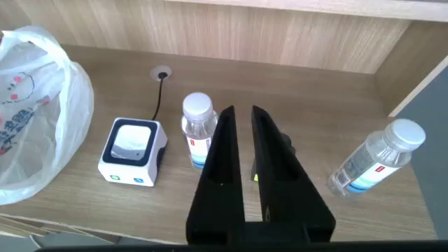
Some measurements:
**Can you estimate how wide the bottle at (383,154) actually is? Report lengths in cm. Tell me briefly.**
6 centimeters wide.

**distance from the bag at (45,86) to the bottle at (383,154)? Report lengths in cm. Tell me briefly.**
Roughly 71 centimeters in a straight line.

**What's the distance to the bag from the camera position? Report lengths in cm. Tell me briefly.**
56 centimeters from the camera.

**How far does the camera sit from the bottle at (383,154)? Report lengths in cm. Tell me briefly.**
Depth: 30 centimeters.

